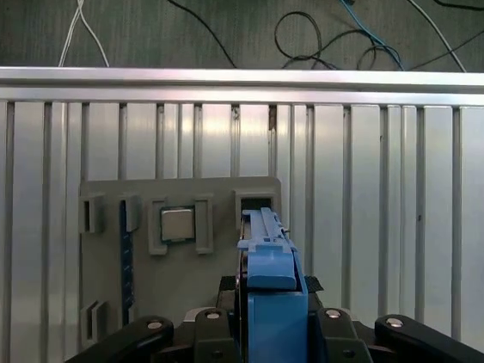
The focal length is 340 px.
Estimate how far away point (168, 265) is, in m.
0.352
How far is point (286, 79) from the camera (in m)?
0.364
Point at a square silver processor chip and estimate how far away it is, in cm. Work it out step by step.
Location: (179, 218)
Opposite edges: (177, 207), (177, 241)
Span in pixels = 241 - 207 = 34 px
Physical span ≈ 3.4 cm
Depth = focal length × physical span / span in pixels = 340 × 3.4 / 34 = 34.0 cm
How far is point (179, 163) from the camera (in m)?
0.364
